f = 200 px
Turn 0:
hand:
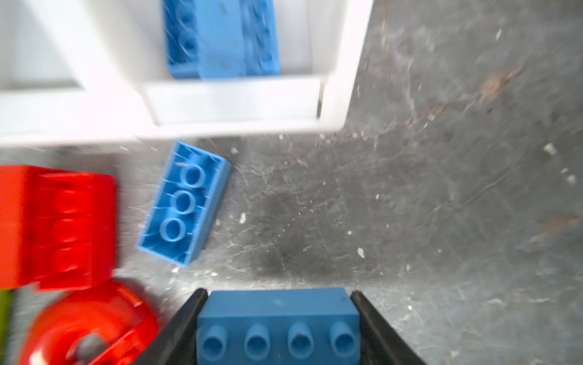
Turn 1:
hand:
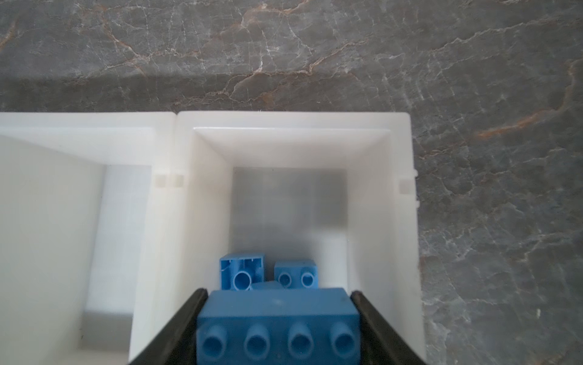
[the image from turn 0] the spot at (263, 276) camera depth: 141 mm
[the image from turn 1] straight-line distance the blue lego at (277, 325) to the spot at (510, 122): 244 mm
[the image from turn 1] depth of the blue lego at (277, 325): 69 mm
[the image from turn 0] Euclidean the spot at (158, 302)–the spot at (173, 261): 47 mm
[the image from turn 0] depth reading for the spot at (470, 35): 151 mm
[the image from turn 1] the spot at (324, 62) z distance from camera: 194 mm
